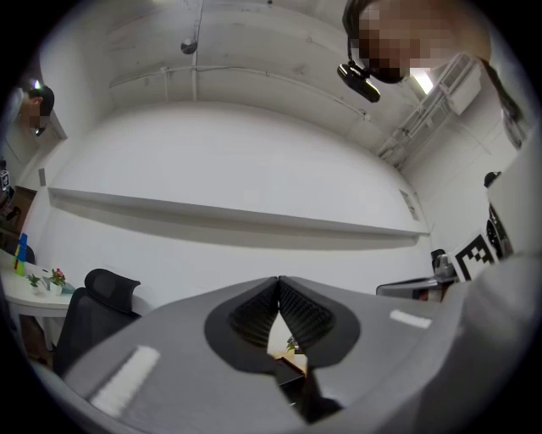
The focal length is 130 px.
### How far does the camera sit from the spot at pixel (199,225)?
~26.8in

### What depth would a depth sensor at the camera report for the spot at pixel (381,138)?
~61.6in

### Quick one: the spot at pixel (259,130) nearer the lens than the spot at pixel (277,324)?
nope

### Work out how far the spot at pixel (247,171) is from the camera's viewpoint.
~30.3in

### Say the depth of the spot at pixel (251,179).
~29.3in

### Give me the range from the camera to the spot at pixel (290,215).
~27.2in

